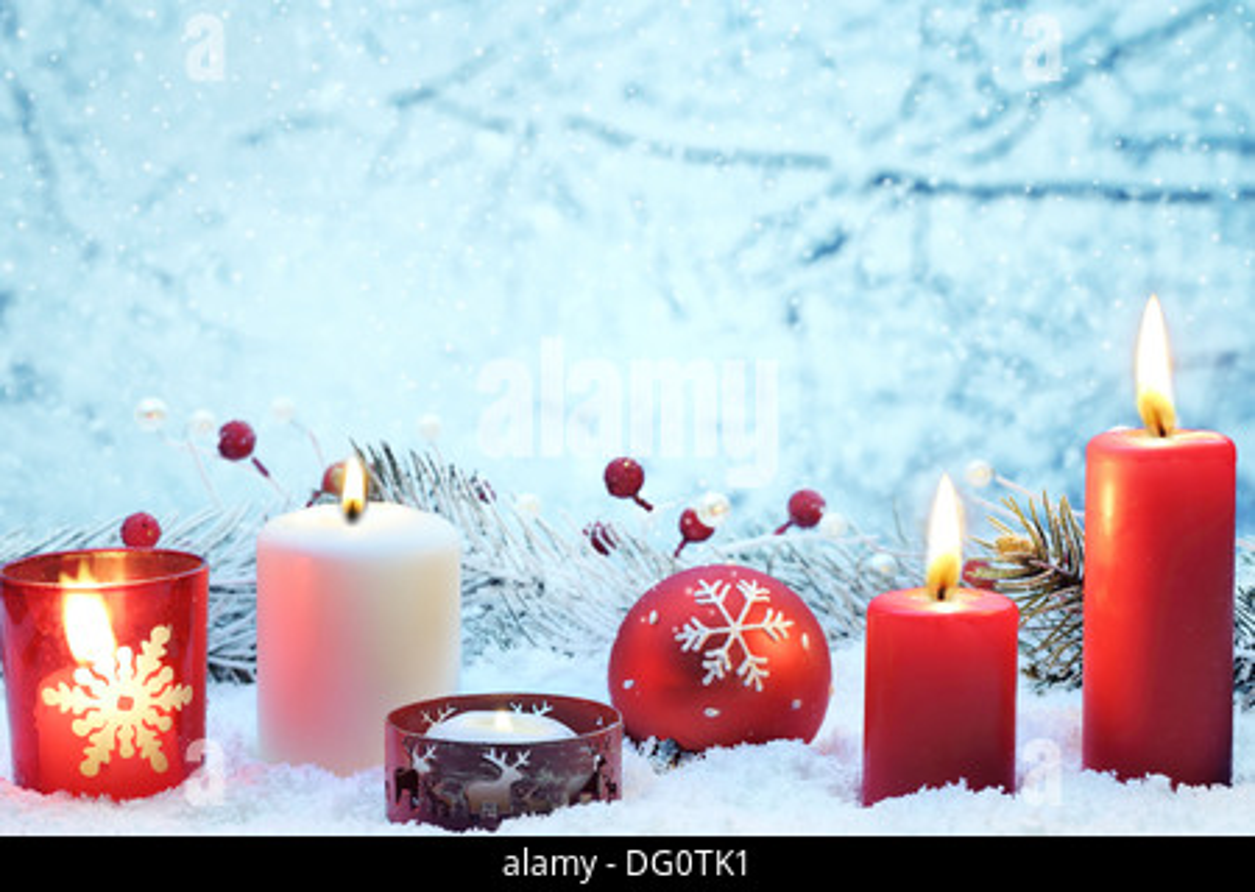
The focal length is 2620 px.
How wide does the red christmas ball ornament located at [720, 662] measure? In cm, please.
7.6

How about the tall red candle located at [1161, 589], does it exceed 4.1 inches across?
nope

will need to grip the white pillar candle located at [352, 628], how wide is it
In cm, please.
7.3

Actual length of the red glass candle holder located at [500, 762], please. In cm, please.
7.3

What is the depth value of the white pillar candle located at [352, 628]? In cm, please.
90.4

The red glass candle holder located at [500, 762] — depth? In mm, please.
816

